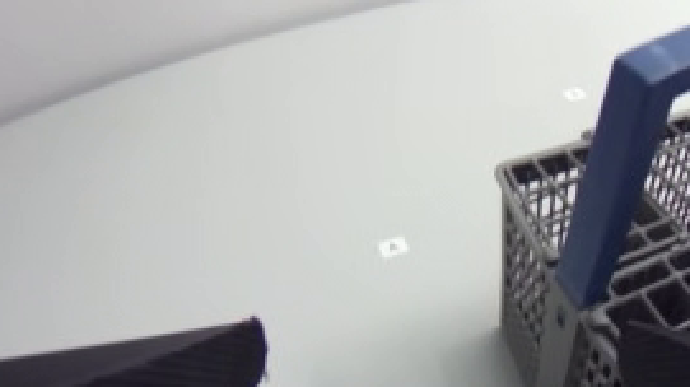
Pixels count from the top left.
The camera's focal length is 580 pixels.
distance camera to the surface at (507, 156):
43.0 cm
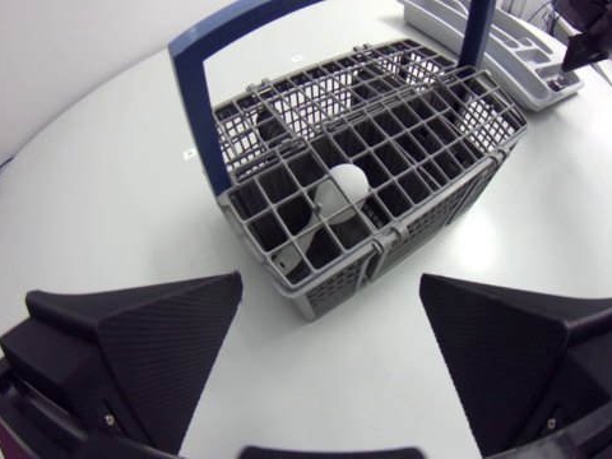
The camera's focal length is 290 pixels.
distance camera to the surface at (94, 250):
28.5 cm
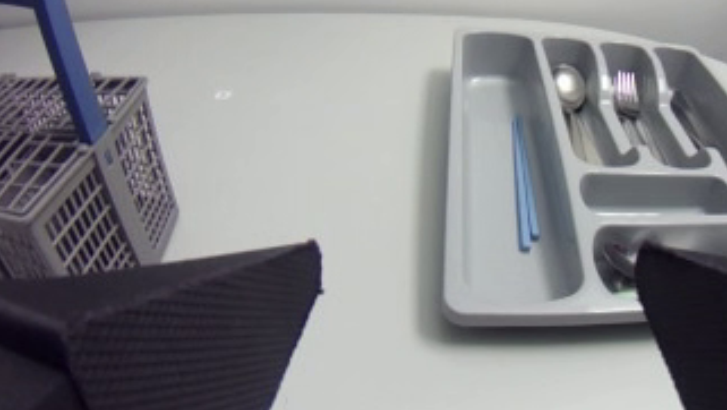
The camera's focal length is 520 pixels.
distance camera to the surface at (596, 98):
46.1 cm
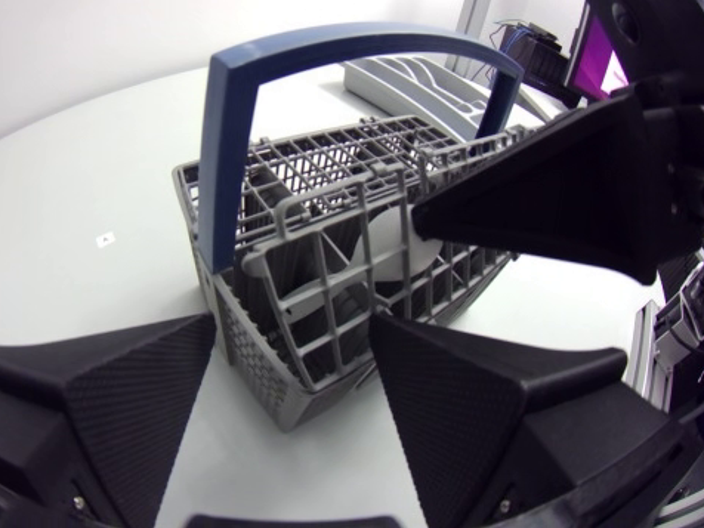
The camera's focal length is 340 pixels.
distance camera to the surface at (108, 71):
40.6 cm
